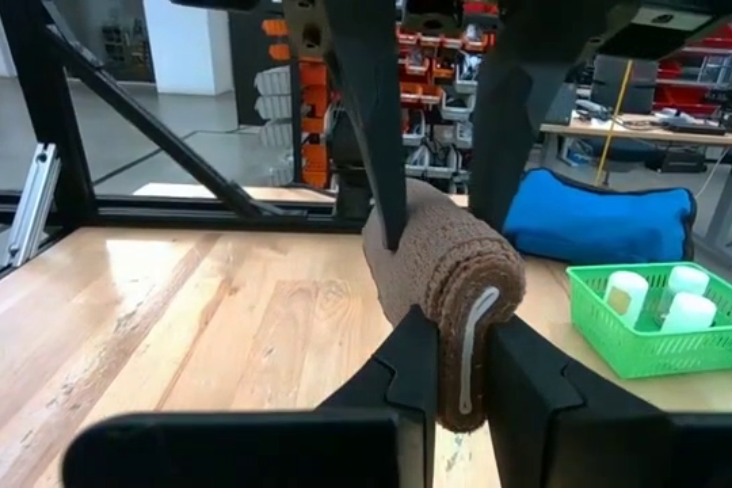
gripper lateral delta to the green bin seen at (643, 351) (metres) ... right: 0.175
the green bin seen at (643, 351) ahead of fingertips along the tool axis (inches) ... 8.0
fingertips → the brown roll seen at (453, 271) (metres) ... 0.019
